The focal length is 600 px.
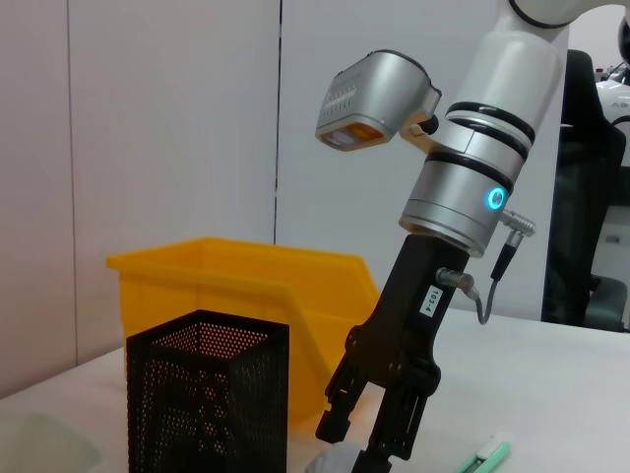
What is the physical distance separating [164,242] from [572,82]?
113.6 cm

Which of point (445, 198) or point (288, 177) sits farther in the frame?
point (288, 177)

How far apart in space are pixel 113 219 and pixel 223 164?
0.675ft

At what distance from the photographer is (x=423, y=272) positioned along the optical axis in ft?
1.14

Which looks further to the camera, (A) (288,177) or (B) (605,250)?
(B) (605,250)

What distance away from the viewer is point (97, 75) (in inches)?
22.95

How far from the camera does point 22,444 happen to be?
1.181 feet

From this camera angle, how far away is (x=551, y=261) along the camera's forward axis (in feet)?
4.87

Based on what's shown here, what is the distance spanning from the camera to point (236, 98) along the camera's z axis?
0.80 meters

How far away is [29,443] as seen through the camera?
0.36 metres

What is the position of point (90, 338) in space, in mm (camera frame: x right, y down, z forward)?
(-220, 101, 611)

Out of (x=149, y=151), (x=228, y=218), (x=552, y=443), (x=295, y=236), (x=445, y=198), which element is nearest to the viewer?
(x=445, y=198)

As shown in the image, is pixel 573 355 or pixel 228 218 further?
pixel 228 218

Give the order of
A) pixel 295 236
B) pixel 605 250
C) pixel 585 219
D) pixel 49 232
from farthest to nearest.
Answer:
1. pixel 605 250
2. pixel 585 219
3. pixel 295 236
4. pixel 49 232

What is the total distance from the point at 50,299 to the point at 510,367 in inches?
17.96

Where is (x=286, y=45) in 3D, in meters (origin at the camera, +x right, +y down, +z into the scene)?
(-0.031, -0.283, 0.883)

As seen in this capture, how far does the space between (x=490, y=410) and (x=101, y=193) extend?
1.374 feet

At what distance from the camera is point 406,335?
0.34 meters

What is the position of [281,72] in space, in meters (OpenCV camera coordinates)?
(-0.040, -0.247, 0.892)

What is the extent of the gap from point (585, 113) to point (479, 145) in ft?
4.09

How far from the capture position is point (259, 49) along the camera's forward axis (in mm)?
839

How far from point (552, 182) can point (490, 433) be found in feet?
1.38

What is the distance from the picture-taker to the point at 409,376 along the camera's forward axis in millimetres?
335
